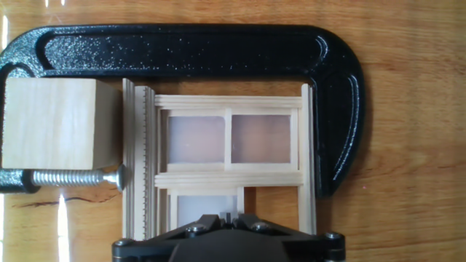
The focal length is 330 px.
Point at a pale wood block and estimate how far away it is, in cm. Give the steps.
Location: (62, 122)
Edges: (61, 169), (63, 79)
Size in the image = √((63 - 61)² + (169 - 79)²) = 90 px
Actual size ≈ 6.0 cm
Depth = focal length × actual size / size in the image = 330 × 6.0 / 90 = 22.0 cm
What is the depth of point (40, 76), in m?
0.26
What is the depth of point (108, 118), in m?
0.24
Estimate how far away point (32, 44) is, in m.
0.26
